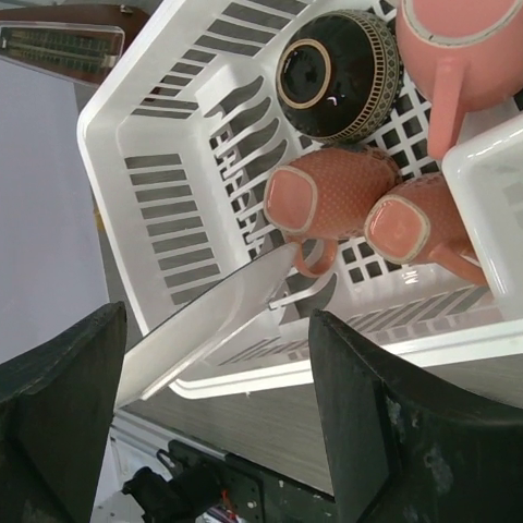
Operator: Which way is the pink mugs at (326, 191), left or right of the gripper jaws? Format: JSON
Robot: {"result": "right"}
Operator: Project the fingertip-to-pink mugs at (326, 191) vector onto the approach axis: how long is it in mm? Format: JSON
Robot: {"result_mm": 176}
